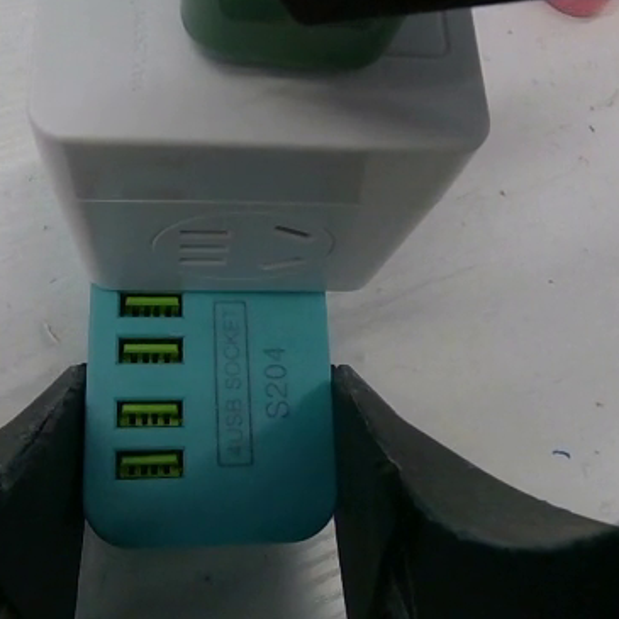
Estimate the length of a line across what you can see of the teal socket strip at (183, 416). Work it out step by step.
True size ≈ 4.7 cm
Edge pixels: (85, 416), (331, 416)
Apparent size = 331 − 85 = 246 px
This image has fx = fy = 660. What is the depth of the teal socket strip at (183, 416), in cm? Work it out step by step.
Distance = focal length × true size / apparent size = 660 × 4.7 / 246 = 12.6 cm
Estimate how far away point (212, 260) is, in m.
0.114
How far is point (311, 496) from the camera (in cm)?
12.5
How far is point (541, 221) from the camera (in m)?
0.200
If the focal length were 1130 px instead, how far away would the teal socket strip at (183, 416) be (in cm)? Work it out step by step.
Distance = focal length × true size / apparent size = 1130 × 4.7 / 246 = 21.6 cm
